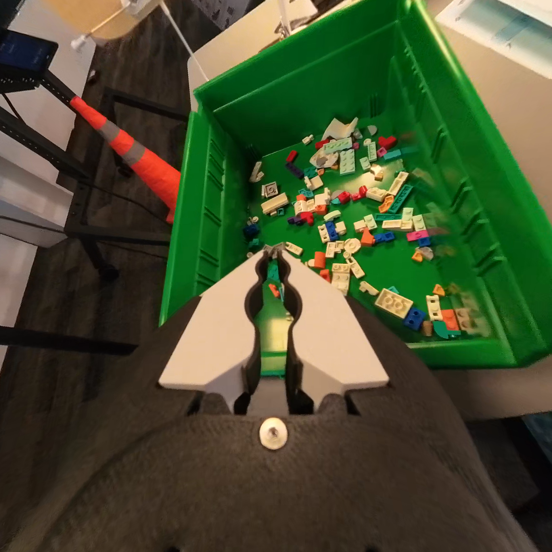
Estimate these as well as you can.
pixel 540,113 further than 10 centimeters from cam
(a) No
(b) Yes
(b) Yes
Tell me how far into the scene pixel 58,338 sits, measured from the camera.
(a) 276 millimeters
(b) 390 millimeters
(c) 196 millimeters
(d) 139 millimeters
(b) 390 millimeters
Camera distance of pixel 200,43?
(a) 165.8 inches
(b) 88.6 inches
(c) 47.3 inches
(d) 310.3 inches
(b) 88.6 inches
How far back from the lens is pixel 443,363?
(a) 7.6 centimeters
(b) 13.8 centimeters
(b) 13.8 centimeters
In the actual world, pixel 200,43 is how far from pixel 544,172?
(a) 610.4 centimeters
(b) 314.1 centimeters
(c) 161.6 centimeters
(b) 314.1 centimeters
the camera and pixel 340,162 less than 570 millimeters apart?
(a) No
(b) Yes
(b) Yes
